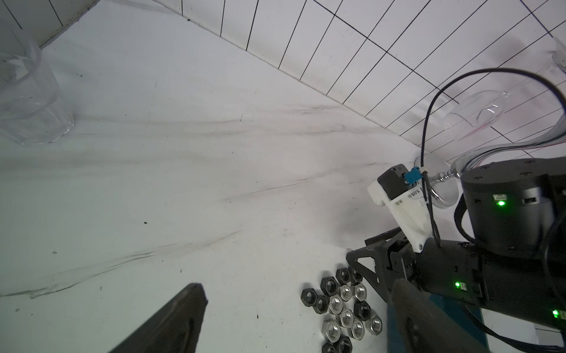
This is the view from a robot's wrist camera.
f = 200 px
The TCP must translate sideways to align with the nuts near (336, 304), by 7.1 cm right.
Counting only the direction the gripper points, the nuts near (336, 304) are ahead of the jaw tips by 12.7 cm.
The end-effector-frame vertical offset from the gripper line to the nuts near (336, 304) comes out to 21.5 cm down.
